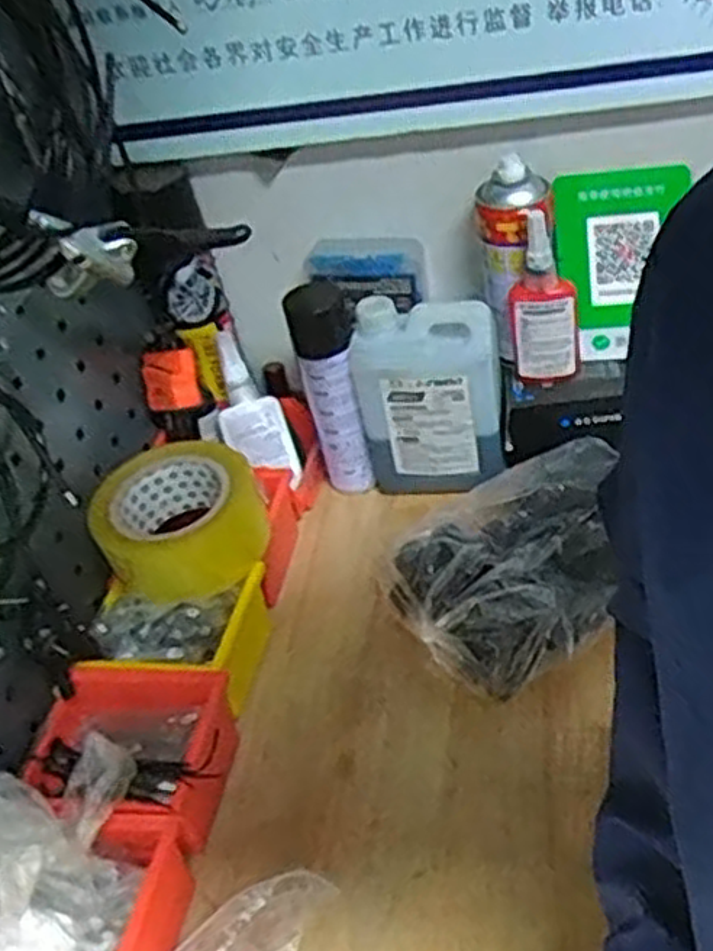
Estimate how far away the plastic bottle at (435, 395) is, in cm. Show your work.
Edges: (425, 303), (425, 493)
True size ≈ 16.7 cm
Size in the image = 493 - 303 = 190 px
Focal length ≈ 940 px
Distance = focal length * true size / size in the image = 940 * 16.7 / 190 = 82.6 cm
